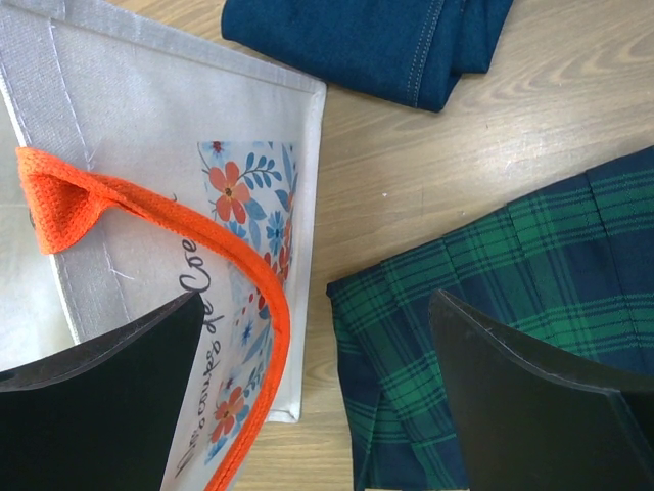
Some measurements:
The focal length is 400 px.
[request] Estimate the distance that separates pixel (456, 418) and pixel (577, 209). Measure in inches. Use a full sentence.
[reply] distance from pixel (456, 418) to pixel (577, 209) is roughly 9.2in
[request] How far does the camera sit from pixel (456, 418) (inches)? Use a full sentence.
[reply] From the lens, pixel (456, 418) is about 4.7in away.
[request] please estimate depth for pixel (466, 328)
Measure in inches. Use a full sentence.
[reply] From the viewpoint of this photo, pixel (466, 328) is 4.3in away.
